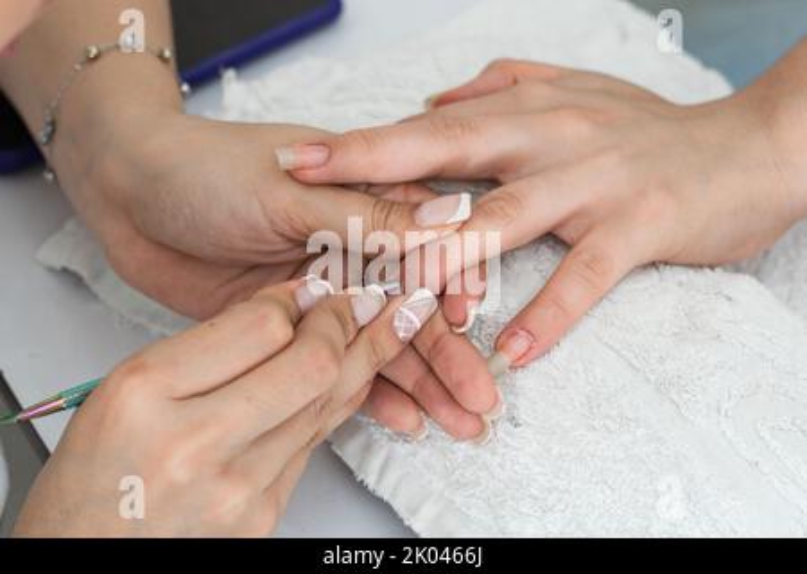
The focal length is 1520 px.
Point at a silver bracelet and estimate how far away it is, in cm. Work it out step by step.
Pixel: (76, 72)
Edge pixels: (38, 135), (169, 49)
Span in pixels = √((169 - 38)² + (135 - 49)²) = 157 px
Real span ≈ 5.8 cm
Distance from the camera = focal length × real span / span in pixels = 1520 × 5.8 / 157 = 56.2 cm
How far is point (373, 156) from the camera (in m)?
0.492
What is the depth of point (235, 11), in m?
0.628
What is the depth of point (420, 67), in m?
0.598
